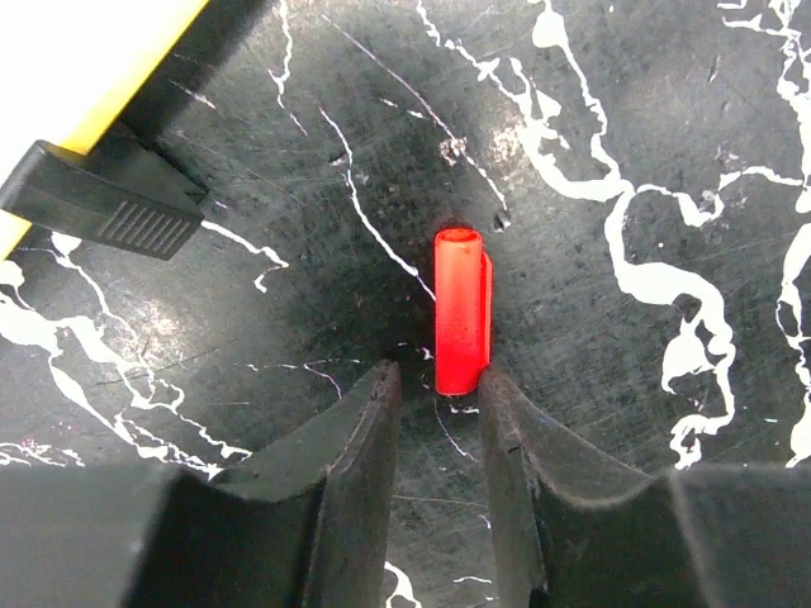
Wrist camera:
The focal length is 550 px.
> How much more forward travel do the fingers need to be level with the red marker cap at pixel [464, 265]? Roughly is fine.
1 centimetre
